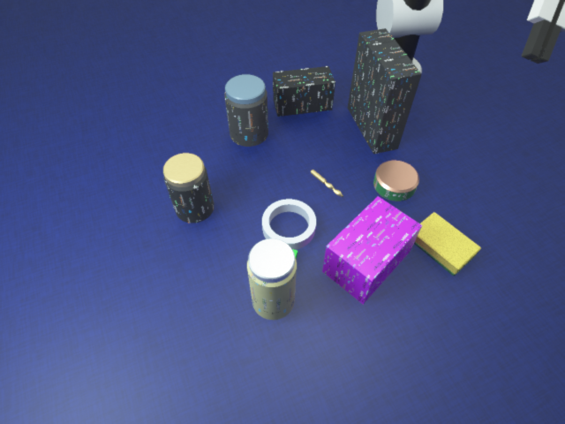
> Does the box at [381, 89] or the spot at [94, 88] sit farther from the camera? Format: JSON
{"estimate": "spot at [94, 88]"}
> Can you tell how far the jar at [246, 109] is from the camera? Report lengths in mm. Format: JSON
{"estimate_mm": 819}
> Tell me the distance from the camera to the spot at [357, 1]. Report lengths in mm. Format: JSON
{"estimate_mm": 1285}
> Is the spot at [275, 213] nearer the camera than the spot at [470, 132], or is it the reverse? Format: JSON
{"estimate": "spot at [275, 213]"}
